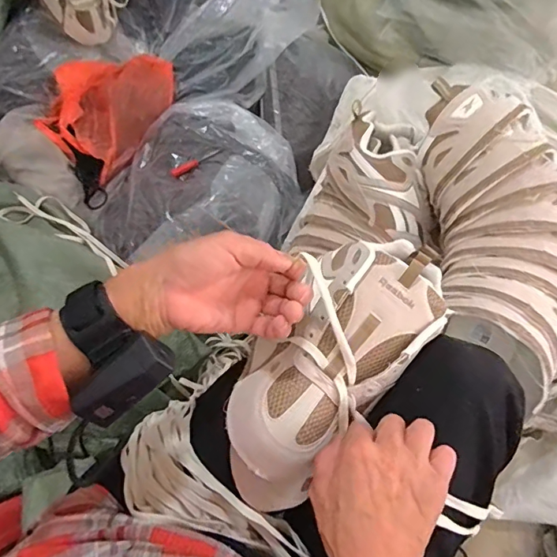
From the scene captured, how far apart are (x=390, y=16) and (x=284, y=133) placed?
0.33 metres

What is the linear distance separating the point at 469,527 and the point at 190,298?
281 mm

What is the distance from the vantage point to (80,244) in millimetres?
727

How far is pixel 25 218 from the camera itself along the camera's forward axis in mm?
761

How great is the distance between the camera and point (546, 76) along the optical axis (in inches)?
34.29

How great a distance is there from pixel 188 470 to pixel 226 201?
45.9 cm

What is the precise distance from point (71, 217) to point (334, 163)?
0.48m

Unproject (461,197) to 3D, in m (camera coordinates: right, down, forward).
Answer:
(0.213, -0.094, 0.526)

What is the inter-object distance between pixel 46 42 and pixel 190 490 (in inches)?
35.01

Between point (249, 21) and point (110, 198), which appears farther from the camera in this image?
point (249, 21)

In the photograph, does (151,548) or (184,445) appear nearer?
(151,548)

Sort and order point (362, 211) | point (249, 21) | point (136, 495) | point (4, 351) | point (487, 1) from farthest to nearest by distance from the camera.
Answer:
1. point (249, 21)
2. point (487, 1)
3. point (362, 211)
4. point (136, 495)
5. point (4, 351)

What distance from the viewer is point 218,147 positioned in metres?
0.78

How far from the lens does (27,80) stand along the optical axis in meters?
0.84

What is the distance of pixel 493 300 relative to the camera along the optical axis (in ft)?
1.55

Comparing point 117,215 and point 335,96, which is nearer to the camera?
point 117,215

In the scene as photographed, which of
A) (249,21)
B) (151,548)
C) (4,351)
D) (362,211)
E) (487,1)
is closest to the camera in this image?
(4,351)

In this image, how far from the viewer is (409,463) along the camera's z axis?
306 mm

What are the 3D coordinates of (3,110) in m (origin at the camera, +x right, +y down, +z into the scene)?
(-0.504, -0.309, 0.829)

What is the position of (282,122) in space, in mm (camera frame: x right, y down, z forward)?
(7, -297, 862)

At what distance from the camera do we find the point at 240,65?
0.90 meters

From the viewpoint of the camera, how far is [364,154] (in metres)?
0.55

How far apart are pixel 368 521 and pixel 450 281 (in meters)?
0.31
